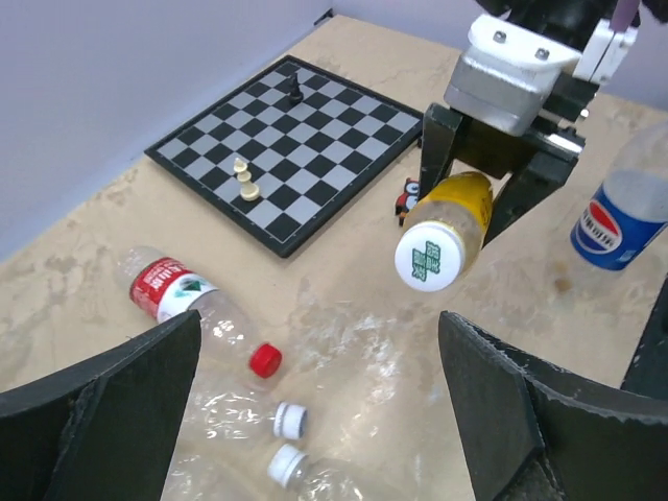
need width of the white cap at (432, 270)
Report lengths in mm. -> 31
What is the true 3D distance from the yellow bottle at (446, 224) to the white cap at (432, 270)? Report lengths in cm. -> 2.3
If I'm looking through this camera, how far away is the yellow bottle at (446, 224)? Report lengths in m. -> 0.184
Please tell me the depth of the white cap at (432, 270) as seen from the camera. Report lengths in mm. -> 178
